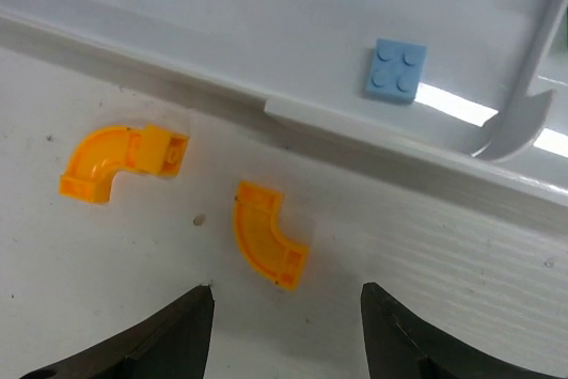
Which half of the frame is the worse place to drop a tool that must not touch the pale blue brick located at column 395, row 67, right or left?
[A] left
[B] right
B
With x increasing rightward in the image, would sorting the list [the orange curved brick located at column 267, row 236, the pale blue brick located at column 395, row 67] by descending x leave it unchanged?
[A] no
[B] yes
A
